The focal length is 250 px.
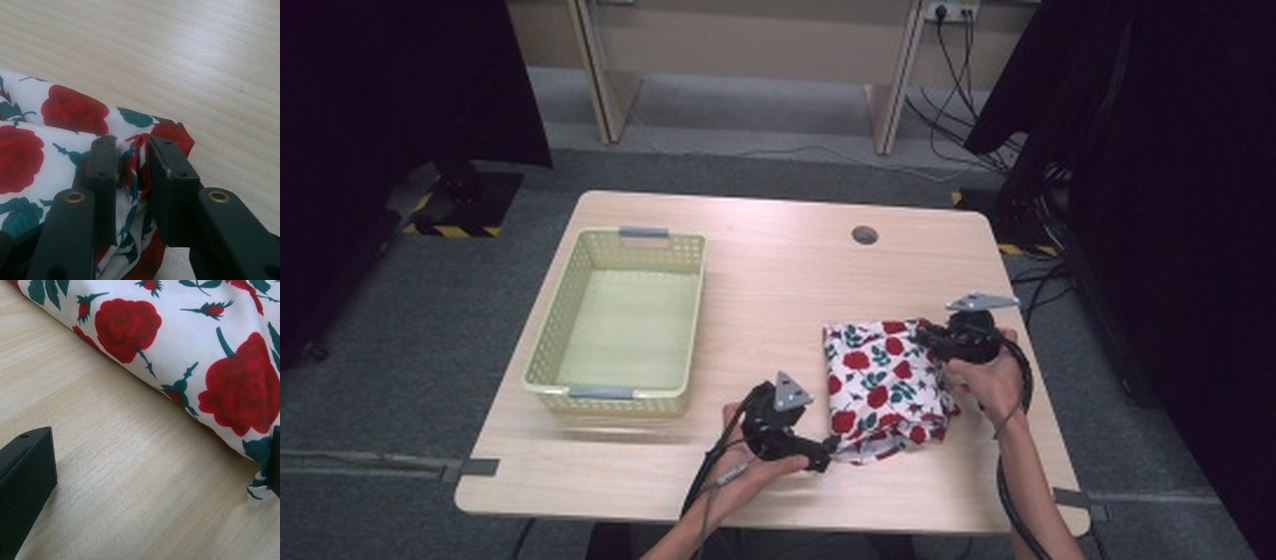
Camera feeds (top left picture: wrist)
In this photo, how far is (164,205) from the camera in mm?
78

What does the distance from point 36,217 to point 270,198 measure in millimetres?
108

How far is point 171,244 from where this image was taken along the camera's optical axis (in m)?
0.080

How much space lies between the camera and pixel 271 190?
13.3 centimetres

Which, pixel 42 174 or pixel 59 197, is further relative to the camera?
pixel 42 174

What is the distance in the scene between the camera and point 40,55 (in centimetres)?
17.0

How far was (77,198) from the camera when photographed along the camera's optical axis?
6.8 centimetres

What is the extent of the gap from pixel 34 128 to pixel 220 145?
0.098 meters

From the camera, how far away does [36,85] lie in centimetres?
12.9

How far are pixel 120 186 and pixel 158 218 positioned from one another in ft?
0.058

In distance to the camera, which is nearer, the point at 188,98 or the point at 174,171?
the point at 174,171

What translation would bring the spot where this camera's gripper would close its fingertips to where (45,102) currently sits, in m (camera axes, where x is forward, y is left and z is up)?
(0.013, 0.043, 0.026)

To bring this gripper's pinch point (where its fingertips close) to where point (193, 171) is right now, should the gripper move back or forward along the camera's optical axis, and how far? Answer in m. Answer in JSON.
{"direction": "back", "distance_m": 0.034}

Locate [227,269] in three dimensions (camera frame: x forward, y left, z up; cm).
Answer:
(5.3, -1.7, -2.6)

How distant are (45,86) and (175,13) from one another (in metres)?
0.130

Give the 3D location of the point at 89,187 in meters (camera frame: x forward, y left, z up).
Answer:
(0.072, 0.015, -0.014)

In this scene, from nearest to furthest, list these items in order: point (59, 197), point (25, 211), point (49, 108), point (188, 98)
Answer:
point (59, 197) → point (25, 211) → point (49, 108) → point (188, 98)

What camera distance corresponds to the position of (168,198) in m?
0.075

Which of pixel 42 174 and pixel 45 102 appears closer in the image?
pixel 42 174

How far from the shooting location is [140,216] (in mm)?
93

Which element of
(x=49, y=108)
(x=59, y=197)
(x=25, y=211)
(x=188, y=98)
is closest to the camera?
(x=59, y=197)

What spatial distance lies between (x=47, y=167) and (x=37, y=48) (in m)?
0.111

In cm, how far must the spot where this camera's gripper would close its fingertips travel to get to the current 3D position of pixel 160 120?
2.6

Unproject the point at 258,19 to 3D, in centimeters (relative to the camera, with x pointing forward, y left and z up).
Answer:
(20.6, -8.9, 9.2)

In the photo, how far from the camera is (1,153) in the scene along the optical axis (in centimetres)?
10.4

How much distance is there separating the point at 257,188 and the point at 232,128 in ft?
0.116

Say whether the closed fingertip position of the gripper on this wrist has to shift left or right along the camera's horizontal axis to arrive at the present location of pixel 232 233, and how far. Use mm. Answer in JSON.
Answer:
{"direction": "right", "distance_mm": 26}
